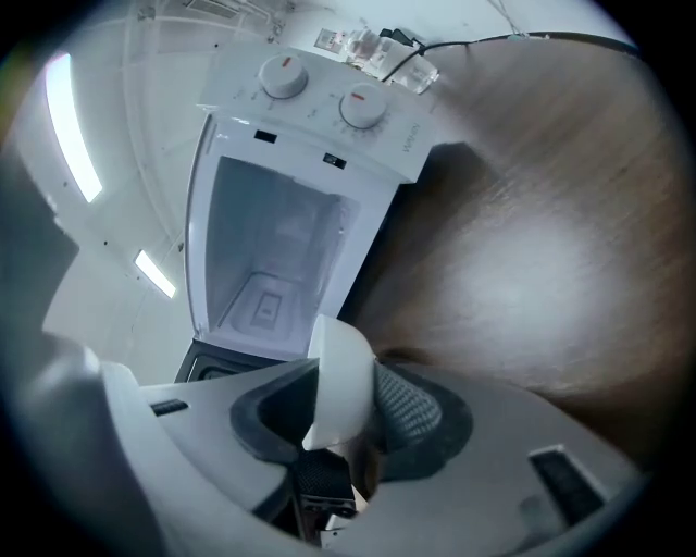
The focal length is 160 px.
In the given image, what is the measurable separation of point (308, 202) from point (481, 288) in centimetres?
42.3

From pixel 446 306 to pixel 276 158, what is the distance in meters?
0.207

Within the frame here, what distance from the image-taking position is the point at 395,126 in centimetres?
11.8

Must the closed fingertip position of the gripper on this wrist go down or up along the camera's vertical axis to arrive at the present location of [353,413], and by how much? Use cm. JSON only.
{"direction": "down", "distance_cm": 3.4}

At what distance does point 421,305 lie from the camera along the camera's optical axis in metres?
0.126

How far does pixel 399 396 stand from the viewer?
0.244 ft

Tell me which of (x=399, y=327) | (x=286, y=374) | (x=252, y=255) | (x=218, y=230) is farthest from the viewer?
(x=252, y=255)

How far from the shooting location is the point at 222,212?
0.595 feet

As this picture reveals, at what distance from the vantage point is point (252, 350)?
252mm

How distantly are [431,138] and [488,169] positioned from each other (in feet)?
0.245

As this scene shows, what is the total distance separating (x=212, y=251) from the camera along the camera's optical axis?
0.188 metres

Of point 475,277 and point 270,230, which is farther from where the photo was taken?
point 270,230

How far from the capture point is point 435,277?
0.120m

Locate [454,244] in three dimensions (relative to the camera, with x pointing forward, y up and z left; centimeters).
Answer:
(11.0, 2.4, -7.8)

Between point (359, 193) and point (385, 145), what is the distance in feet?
0.192

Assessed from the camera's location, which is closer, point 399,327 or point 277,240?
point 399,327

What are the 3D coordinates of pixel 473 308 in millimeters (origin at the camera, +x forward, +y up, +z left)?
(85, -20, -75)

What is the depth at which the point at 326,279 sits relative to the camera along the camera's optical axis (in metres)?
0.249

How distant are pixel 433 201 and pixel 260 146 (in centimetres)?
18.4

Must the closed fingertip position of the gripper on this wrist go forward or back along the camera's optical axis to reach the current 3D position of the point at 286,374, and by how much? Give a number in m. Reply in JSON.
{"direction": "back", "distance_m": 0.033}

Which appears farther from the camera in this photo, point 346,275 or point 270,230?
point 270,230

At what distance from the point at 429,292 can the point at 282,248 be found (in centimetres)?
42.7

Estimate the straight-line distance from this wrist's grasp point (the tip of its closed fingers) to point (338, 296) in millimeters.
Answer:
136

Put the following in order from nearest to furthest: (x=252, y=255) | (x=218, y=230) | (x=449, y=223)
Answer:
(x=449, y=223) → (x=218, y=230) → (x=252, y=255)

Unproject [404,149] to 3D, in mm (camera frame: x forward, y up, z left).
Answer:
(132, 123, -53)

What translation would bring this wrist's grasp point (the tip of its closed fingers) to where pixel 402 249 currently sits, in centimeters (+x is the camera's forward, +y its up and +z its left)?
(6.3, 8.2, -6.4)

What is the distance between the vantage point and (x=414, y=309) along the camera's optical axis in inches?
5.17
